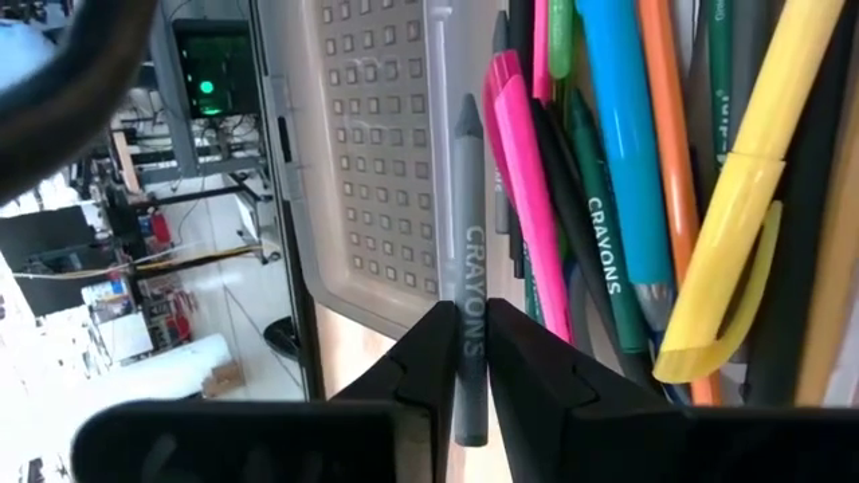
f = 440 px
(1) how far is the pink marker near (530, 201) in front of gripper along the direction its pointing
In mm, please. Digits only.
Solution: 48
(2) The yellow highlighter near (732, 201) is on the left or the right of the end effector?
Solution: right
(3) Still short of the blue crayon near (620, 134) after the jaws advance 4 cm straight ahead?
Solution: nope
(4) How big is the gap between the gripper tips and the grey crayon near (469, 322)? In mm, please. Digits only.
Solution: 10
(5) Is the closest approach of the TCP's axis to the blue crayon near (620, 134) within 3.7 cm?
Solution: nope
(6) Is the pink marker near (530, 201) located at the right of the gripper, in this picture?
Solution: yep
